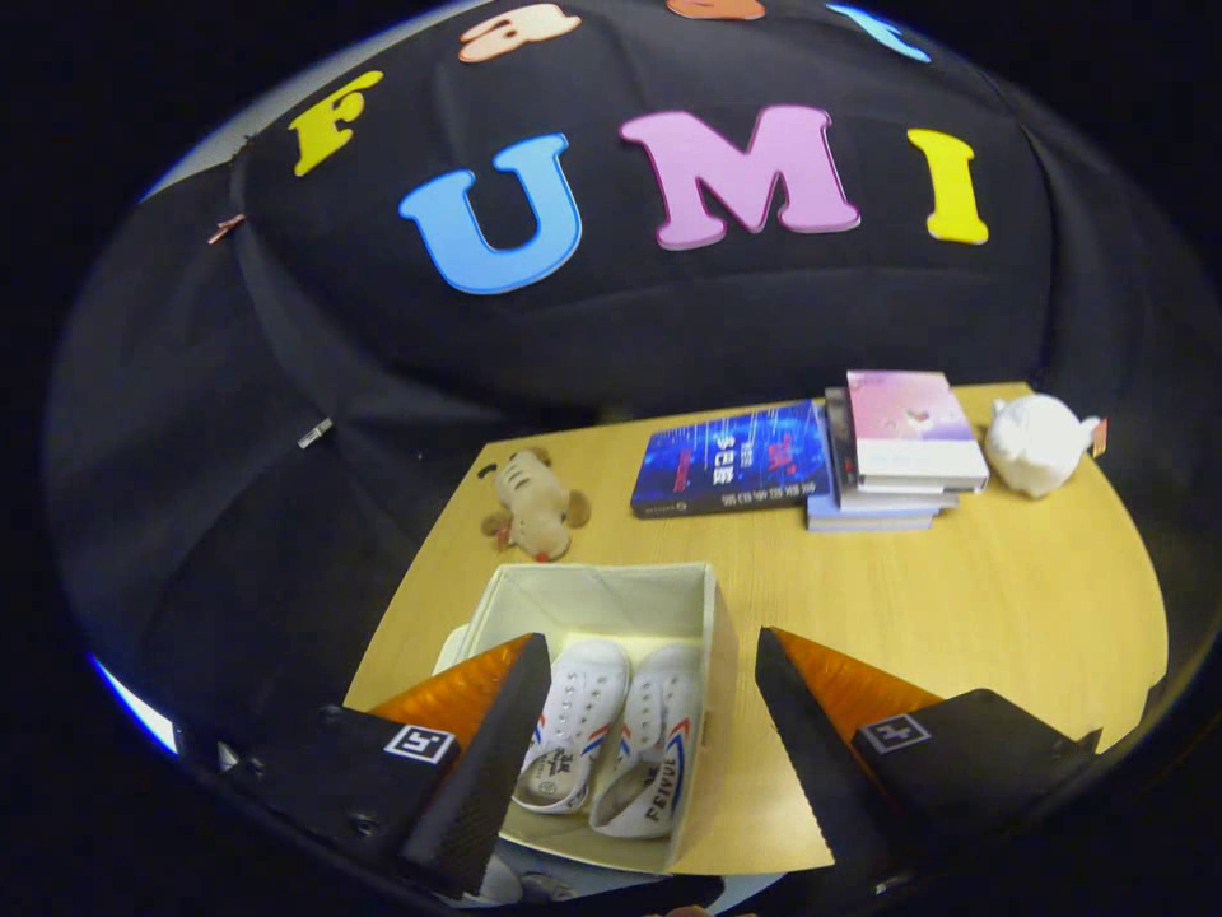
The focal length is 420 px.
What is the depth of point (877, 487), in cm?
44.1
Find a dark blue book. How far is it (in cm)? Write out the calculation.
Position in the image: (747, 460)
Edges: (637, 477), (828, 448)
Size in the image = √((828 − 637)² + (477 − 448)²) = 193 px
Real size ≈ 27.2 cm
Distance = focal length × real size ÷ size in the image = 420 × 27.2 ÷ 193 = 59.2 cm
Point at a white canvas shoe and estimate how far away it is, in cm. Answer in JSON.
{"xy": [588, 670], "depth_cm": 36.8}
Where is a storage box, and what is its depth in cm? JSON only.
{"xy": [639, 606], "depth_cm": 36.2}
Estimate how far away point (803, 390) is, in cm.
78.3
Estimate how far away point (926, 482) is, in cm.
41.0
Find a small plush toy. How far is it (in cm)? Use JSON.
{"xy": [549, 511], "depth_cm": 59.4}
